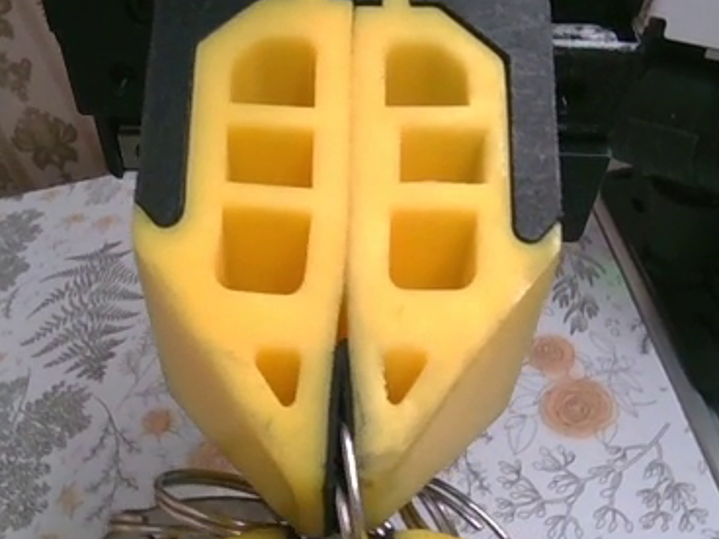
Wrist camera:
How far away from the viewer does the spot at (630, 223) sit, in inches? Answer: 19.8 in
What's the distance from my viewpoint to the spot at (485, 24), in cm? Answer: 10.0 cm
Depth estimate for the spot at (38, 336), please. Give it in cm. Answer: 55.2 cm
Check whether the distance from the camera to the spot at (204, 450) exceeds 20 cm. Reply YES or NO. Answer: YES
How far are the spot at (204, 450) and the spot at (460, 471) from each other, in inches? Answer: 5.9 in
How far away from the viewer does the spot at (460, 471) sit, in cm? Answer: 39.8 cm
